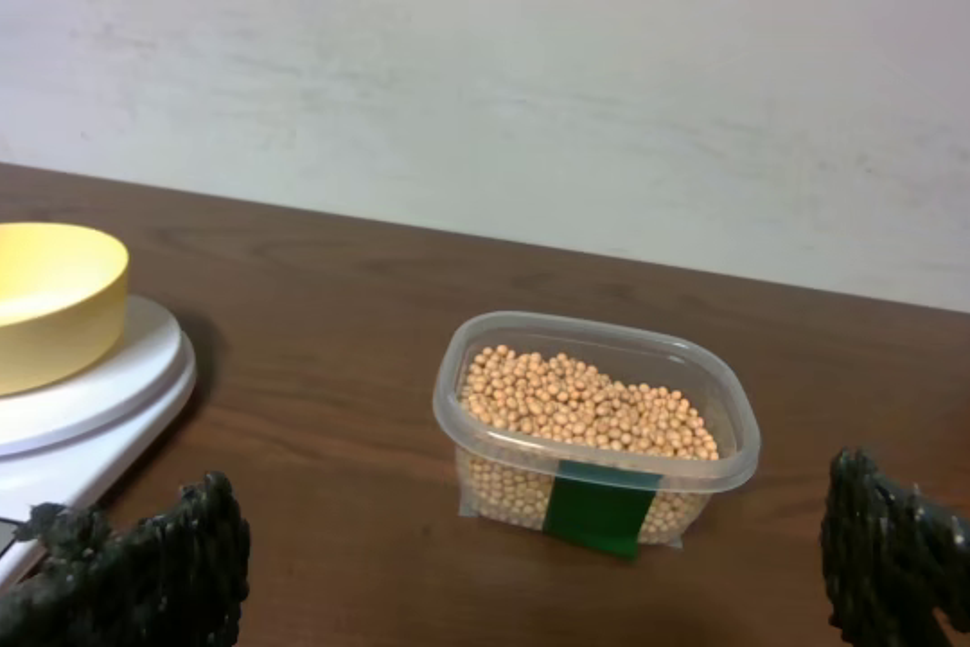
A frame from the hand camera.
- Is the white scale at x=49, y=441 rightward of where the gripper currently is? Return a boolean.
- false
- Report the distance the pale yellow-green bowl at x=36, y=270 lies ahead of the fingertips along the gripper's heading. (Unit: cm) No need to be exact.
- 24 centimetres
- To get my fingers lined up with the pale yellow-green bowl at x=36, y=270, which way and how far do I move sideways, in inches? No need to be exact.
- left by 11 inches
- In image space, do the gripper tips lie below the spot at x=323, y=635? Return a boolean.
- false
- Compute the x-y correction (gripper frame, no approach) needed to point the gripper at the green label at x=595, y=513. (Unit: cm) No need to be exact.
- right by 3 centimetres, down by 13 centimetres
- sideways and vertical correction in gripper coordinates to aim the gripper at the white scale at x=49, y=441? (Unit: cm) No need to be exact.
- left by 22 centimetres, down by 9 centimetres
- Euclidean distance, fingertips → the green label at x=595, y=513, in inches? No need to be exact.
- 8 inches
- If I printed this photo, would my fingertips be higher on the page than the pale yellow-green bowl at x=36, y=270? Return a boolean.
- false
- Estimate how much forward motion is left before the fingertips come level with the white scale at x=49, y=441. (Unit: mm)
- 147 millimetres
